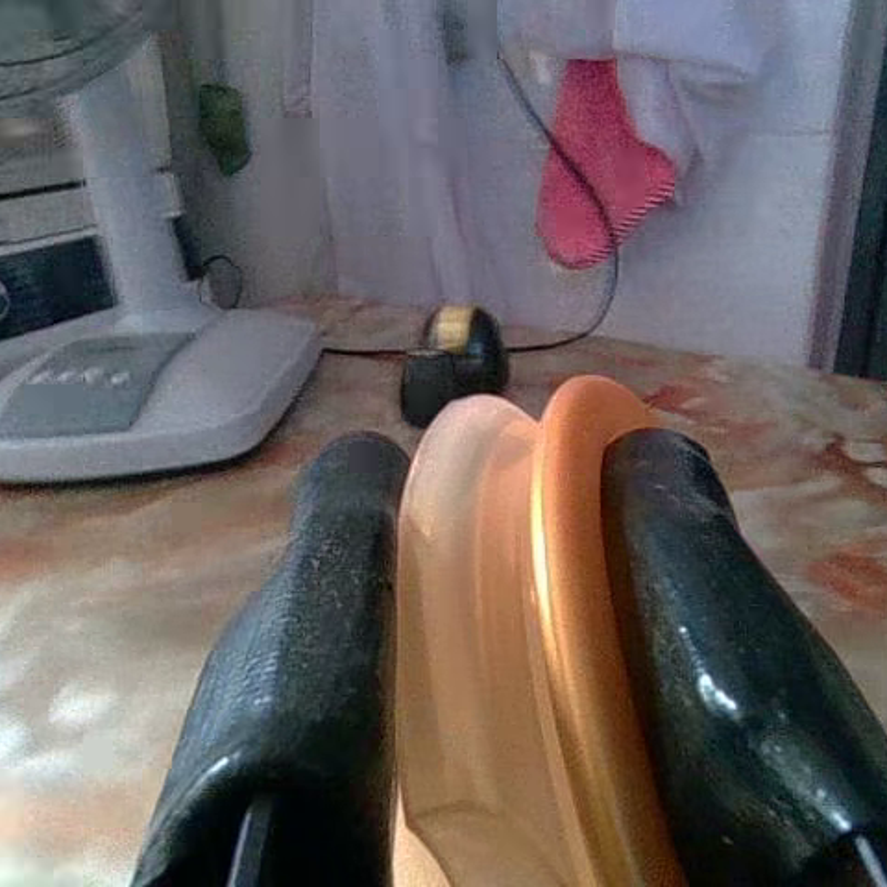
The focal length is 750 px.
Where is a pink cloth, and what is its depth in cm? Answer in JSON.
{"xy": [603, 156], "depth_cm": 61.9}
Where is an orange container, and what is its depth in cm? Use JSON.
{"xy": [540, 612], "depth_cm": 7.4}
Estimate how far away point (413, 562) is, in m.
0.09
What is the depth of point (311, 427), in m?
0.53
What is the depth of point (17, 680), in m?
0.32
